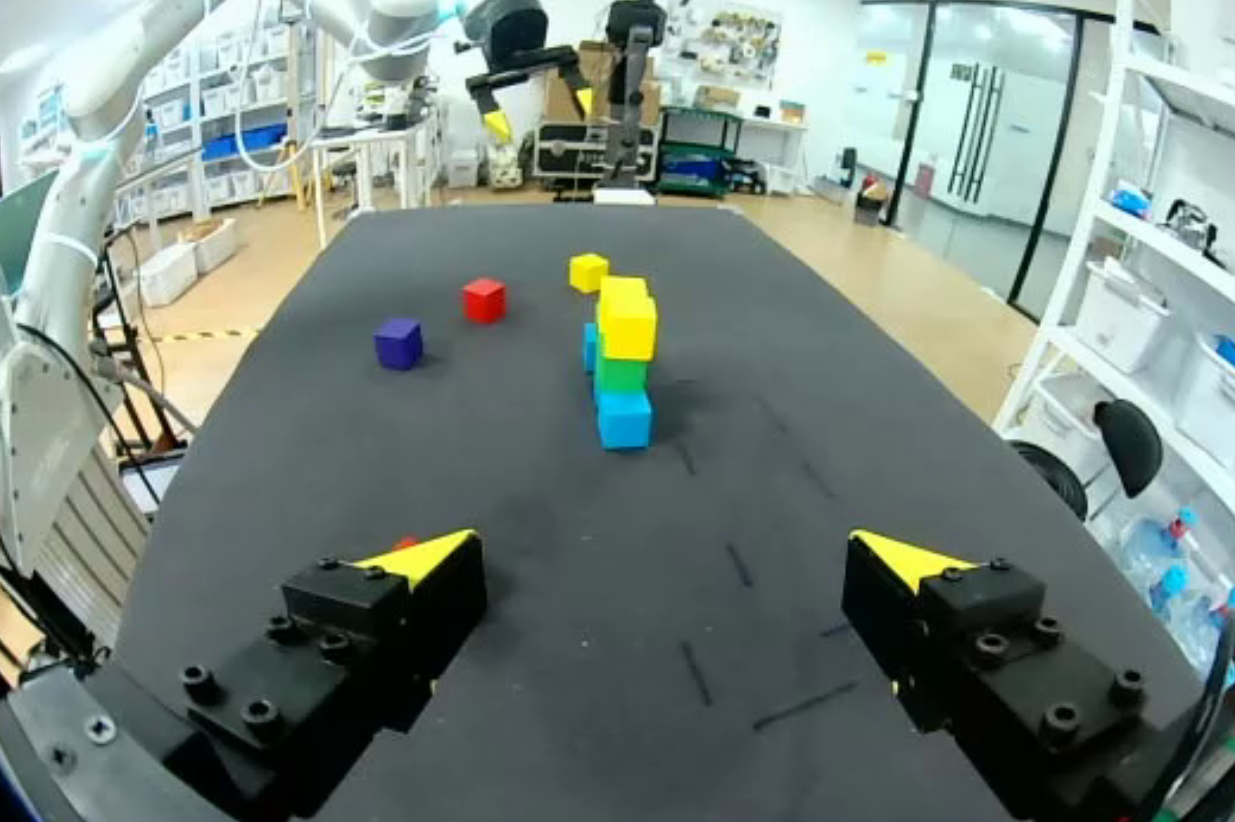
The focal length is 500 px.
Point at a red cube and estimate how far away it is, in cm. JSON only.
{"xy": [485, 295], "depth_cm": 43.1}
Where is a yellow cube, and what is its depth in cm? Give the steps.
Pixel: (628, 321)
Edges: (628, 298), (628, 359)
Size in pixels = 359 - 298 = 61 px
Actual size ≈ 3.8 cm
Depth = focal length × actual size / size in pixels = 500 × 3.8 / 61 = 31.1 cm
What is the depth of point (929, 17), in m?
3.229
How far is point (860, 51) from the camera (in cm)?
414.4
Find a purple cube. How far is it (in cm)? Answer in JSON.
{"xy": [400, 345], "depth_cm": 35.4}
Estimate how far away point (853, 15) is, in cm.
393.9
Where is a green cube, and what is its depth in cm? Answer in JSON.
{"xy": [611, 374], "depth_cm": 32.4}
